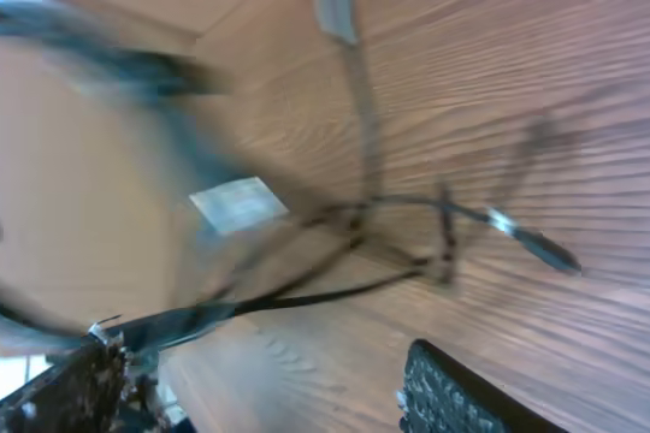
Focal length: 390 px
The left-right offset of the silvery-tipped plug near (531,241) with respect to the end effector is 17.5 centimetres right.
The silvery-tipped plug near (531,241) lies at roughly 26.1 centimetres from the camera.
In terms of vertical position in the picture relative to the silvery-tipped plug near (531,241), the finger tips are further down.
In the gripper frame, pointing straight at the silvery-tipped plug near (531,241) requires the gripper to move down.
